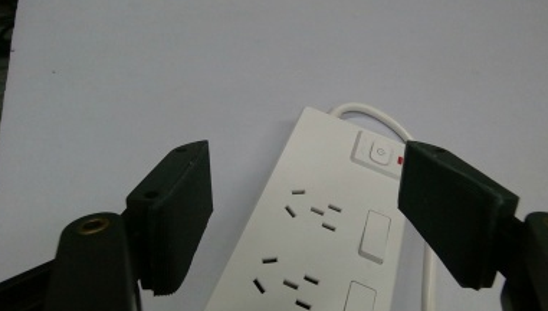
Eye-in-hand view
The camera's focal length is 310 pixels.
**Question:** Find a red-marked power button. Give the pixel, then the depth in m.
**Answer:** (380, 153), 0.21 metres

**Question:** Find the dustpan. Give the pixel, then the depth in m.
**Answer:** not visible

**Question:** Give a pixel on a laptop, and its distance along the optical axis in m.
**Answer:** no laptop visible

